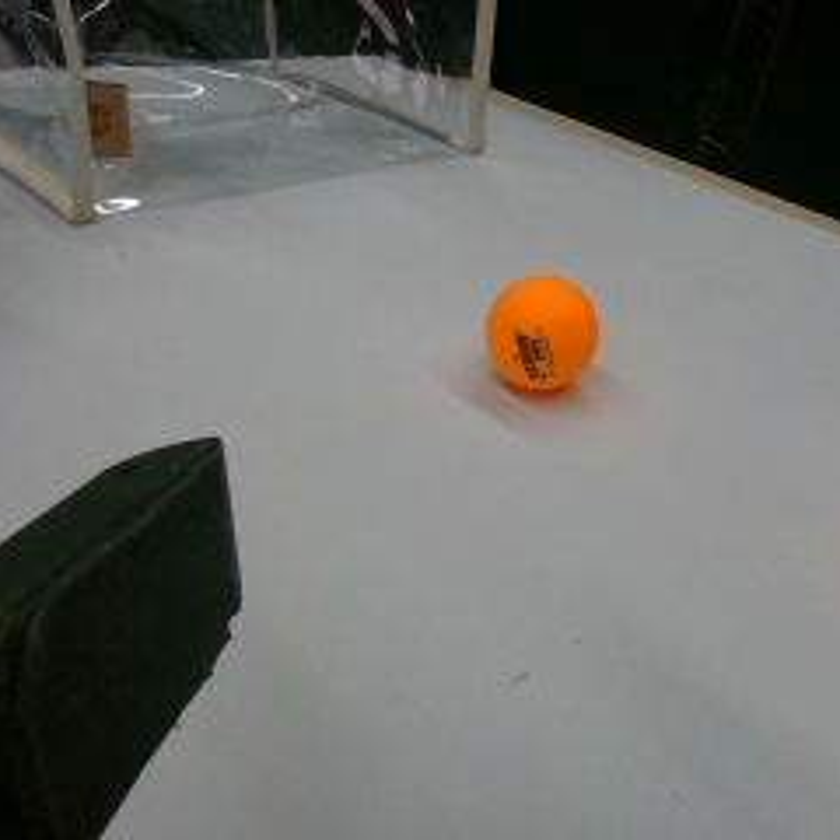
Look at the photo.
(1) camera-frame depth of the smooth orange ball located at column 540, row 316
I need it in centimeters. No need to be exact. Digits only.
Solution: 25
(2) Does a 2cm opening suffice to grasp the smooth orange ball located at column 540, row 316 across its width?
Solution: No
